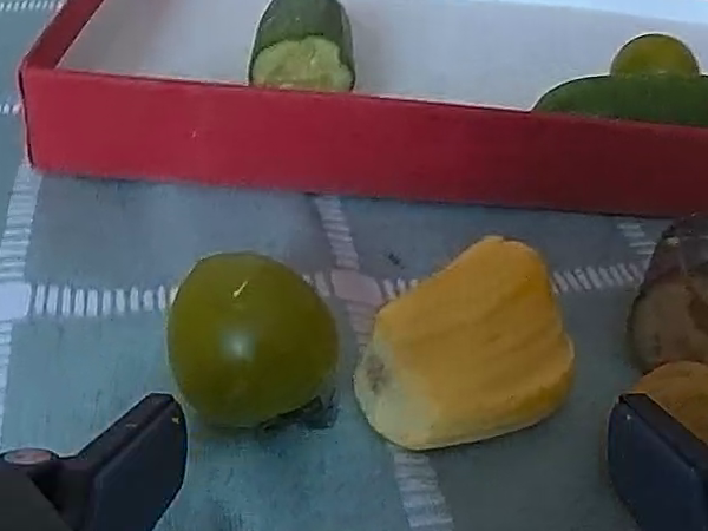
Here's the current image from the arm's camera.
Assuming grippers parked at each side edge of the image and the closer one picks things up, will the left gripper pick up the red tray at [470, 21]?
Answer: No.
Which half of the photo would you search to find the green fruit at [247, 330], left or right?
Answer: Left.
